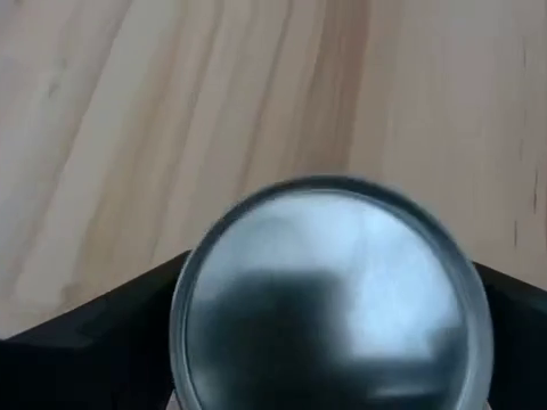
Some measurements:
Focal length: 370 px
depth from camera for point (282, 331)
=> About 7.7 centimetres.
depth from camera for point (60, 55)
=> About 21.9 centimetres.
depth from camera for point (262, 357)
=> About 7.6 centimetres.
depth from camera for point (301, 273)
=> About 8.0 centimetres.
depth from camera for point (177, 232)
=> About 18.4 centimetres.
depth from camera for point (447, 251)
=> About 7.8 centimetres.
